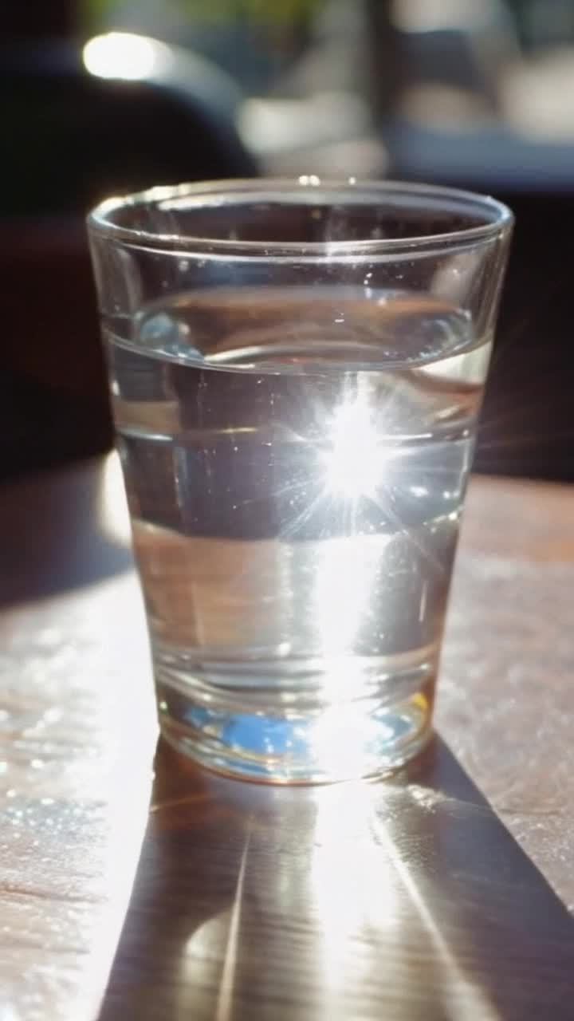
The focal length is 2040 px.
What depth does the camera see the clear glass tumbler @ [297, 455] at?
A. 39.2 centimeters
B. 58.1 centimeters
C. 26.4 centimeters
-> A.
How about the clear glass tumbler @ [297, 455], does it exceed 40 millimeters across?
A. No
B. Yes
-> B.
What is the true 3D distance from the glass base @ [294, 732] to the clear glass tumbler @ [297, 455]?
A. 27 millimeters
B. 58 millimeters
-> B.
